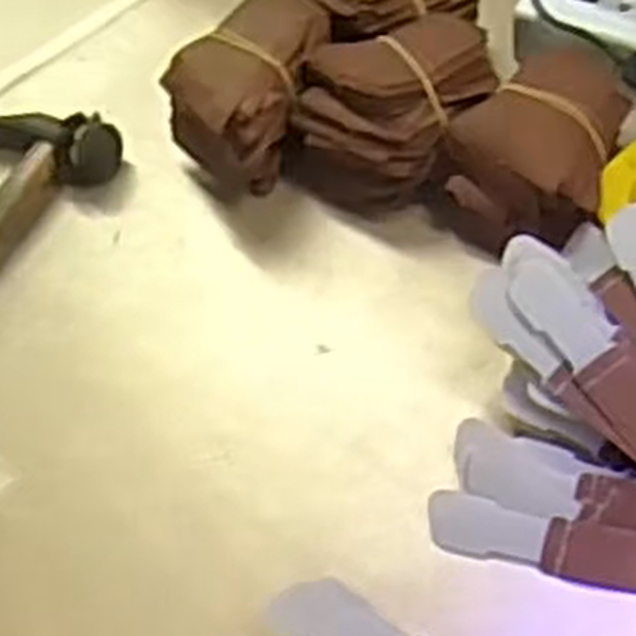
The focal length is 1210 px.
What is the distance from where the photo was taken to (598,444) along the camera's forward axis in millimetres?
521

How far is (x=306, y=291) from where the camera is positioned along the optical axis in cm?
62.8

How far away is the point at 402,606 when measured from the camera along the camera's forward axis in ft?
1.691

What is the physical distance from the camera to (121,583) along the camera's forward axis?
0.546 m

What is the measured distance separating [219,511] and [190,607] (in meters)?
0.047

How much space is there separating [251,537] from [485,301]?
0.149m

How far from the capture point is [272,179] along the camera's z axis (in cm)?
66.3

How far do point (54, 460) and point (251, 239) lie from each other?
15.7 cm

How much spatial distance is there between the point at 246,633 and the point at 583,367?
0.184 meters

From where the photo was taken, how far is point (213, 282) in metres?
0.640

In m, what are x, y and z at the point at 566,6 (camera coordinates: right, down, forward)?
(0.140, -0.175, 0.675)

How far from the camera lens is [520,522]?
1.696 feet

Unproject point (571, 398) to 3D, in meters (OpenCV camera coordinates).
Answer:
(0.111, 0.035, 0.520)

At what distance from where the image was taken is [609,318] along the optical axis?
1.718 ft

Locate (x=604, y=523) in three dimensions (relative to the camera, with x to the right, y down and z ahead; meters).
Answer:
(0.123, 0.088, 0.507)

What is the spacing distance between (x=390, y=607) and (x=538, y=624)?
0.210 ft

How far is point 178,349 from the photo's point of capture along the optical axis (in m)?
0.616

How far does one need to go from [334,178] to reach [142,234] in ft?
0.353
